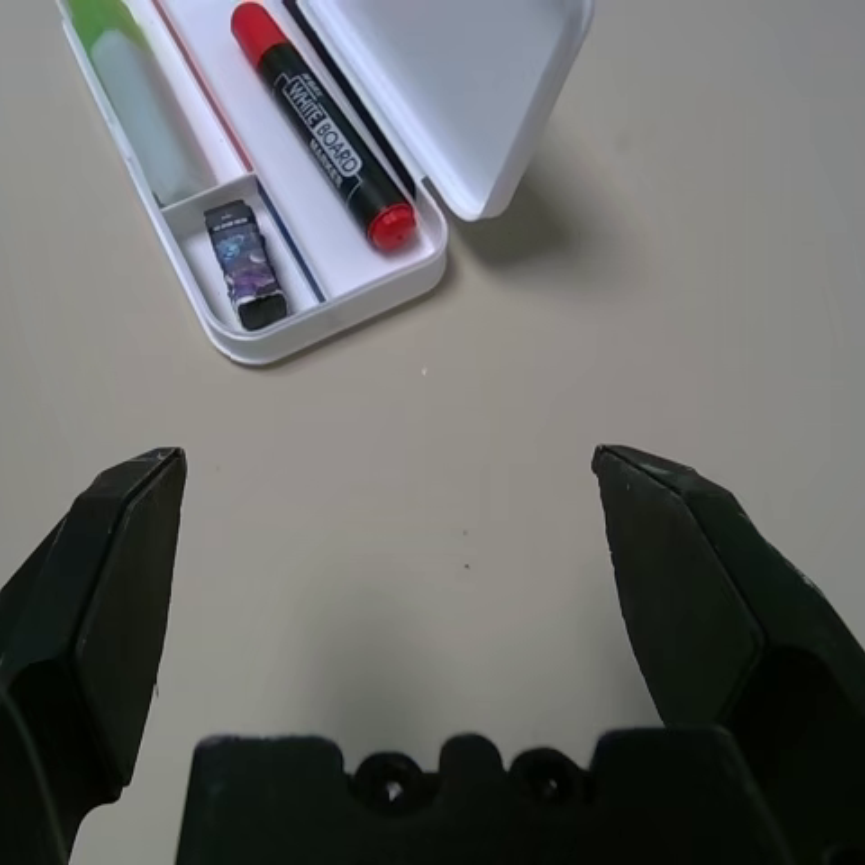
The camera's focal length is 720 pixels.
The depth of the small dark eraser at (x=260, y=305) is 23 centimeters.
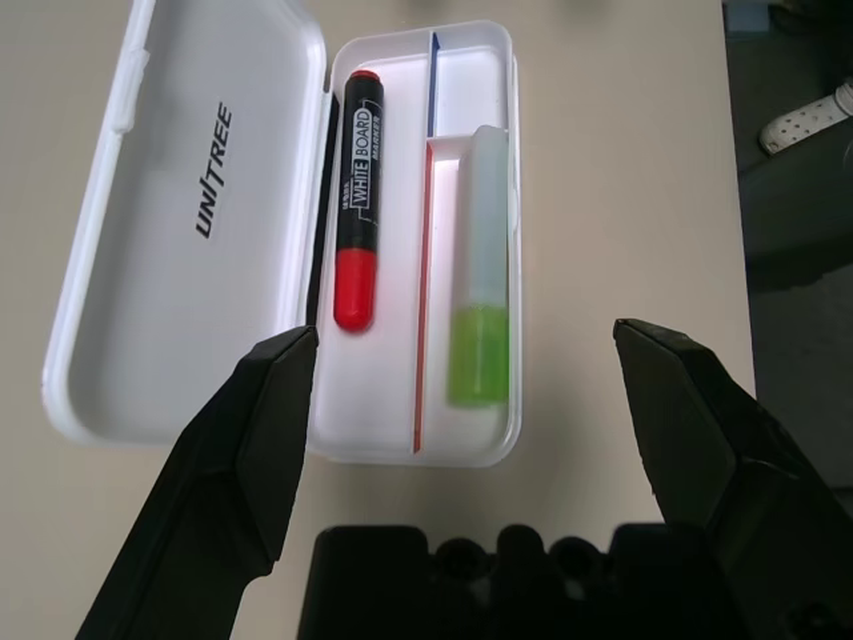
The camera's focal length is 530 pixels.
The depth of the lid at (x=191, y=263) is 18 centimeters.
